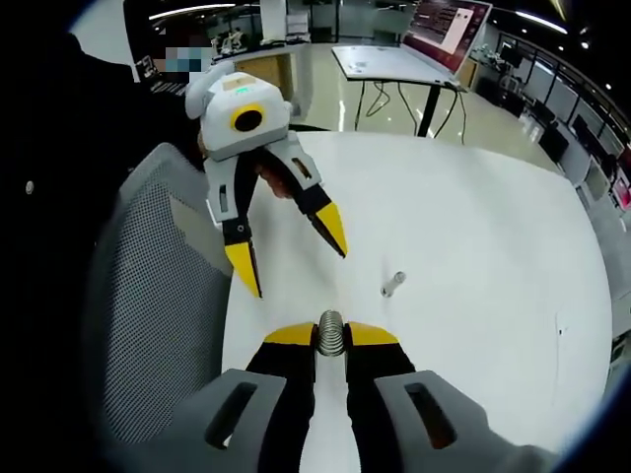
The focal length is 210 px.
Given pixel x=327, y=65 and pixel x=328, y=108, return the one farther from the camera.
pixel x=327, y=65

distance from camera to pixel x=378, y=335 (millimetres)?
roughly 89 millimeters

Which is further into the scene, pixel x=256, y=285 or pixel x=282, y=75?
pixel x=282, y=75

Identify whichever of pixel x=189, y=242 and pixel x=452, y=74 lies farther from the camera.
pixel x=452, y=74

Straight-line distance, pixel x=378, y=335 to pixel x=256, y=285 (millimetres)?
roughly 111 millimeters

Please give distance of pixel x=327, y=65 from pixel x=189, y=242. Answer in millimetres.
roughly 4207 millimeters

How far is pixel x=452, y=74 away from pixel x=282, y=75 (millimetres)?
roughly 1823 millimeters

